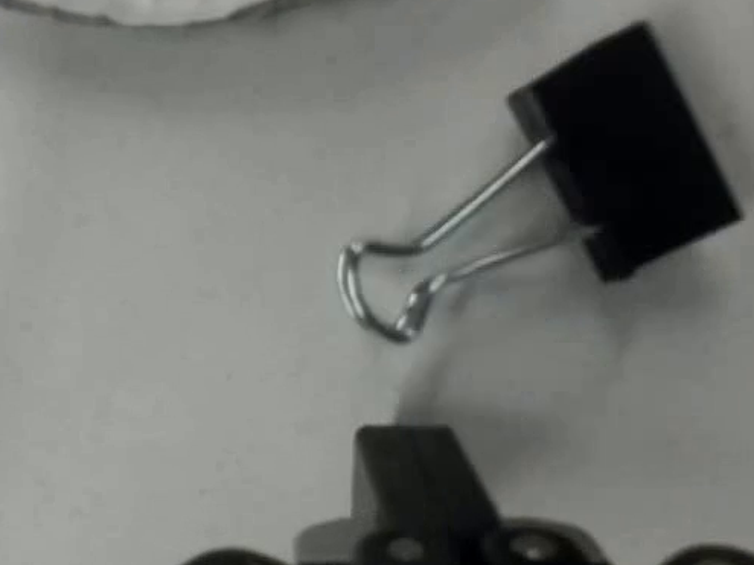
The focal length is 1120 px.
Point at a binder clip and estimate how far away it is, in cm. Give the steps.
Location: (620, 151)
Edges: (343, 299), (694, 118)
Span in pixels = √((694 − 343)² + (299 − 118)²) = 395 px
Actual span ≈ 5.7 cm
Depth = focal length × actual span / span in pixels = 1120 × 5.7 / 395 = 16.2 cm
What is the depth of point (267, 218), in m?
0.172
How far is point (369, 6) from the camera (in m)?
0.168
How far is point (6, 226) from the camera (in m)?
0.170
